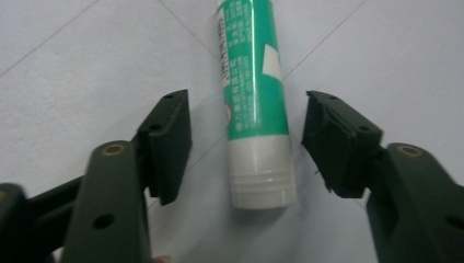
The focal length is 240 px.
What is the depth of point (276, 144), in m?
0.087
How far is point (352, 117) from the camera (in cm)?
7.5
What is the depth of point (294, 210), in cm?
10.7
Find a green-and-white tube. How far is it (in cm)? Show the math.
Pixel: (263, 189)
Endpoints: (226, 106), (283, 99)
Apparent size = sqrt((283 - 226)^2 + (106 - 99)^2) = 57 px
Actual size: about 2.2 cm
Distance = focal length * actual size / apparent size = 240 * 2.2 / 57 = 9.3 cm
